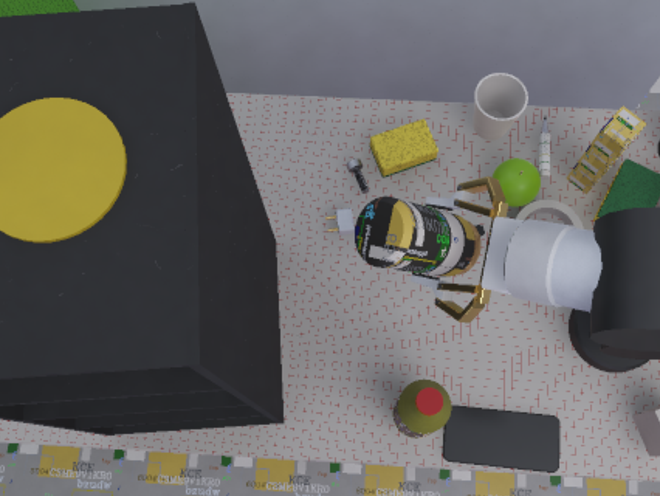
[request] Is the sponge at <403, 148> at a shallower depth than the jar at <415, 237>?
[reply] no
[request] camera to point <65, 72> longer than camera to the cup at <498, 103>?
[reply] no
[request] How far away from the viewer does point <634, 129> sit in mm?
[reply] 953 mm
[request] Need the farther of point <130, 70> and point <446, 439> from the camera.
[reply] point <446, 439>
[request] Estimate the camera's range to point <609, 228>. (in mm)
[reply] 612 mm
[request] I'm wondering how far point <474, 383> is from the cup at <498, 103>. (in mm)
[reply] 417 mm
